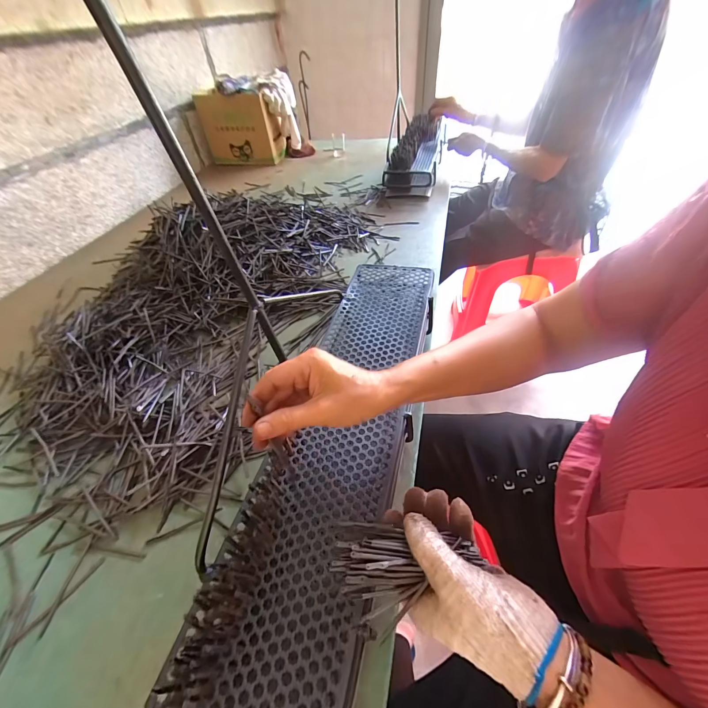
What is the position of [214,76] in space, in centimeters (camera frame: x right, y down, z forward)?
(-65.3, -129.7, 147.0)

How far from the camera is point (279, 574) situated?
0.923 feet

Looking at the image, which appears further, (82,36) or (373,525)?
(82,36)

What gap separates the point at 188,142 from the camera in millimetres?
1380

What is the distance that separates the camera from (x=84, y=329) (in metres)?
0.60

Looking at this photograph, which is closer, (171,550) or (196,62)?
(171,550)

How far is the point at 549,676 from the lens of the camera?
0.622 ft

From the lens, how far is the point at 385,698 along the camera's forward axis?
0.28 metres

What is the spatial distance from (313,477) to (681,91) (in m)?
1.18

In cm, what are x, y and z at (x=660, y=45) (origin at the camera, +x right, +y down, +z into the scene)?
(63.7, -64.1, 65.3)

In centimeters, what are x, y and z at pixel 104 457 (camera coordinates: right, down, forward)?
(-37.9, 15.8, 47.9)

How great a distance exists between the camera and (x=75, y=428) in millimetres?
506

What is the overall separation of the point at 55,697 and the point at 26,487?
28.0 centimetres

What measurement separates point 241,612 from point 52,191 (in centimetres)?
121.0

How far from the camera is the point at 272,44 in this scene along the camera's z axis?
1904 mm

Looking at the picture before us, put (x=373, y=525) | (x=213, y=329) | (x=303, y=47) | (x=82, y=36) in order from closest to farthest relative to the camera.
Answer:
1. (x=373, y=525)
2. (x=213, y=329)
3. (x=82, y=36)
4. (x=303, y=47)

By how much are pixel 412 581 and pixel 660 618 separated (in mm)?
166

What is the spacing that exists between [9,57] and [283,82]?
2.782ft

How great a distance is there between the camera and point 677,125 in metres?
0.80

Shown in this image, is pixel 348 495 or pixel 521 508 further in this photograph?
pixel 521 508

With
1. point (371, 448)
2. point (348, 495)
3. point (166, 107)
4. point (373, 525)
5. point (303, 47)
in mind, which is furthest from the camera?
point (303, 47)

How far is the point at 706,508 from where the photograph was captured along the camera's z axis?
0.644 feet

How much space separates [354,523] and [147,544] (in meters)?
0.28
